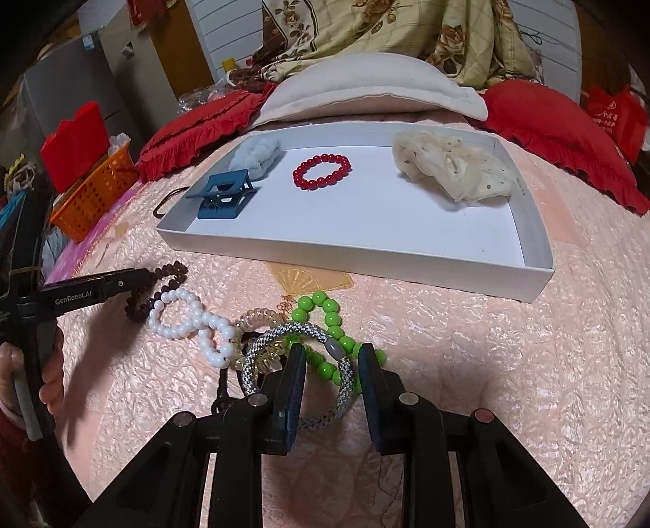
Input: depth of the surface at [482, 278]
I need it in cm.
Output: 12.5 centimeters from the camera.
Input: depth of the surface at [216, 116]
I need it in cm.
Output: 35.2 centimeters from the camera.
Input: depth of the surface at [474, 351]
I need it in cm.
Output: 12.0 centimeters from the camera.
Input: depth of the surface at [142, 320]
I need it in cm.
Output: 18.3 centimeters from the camera.
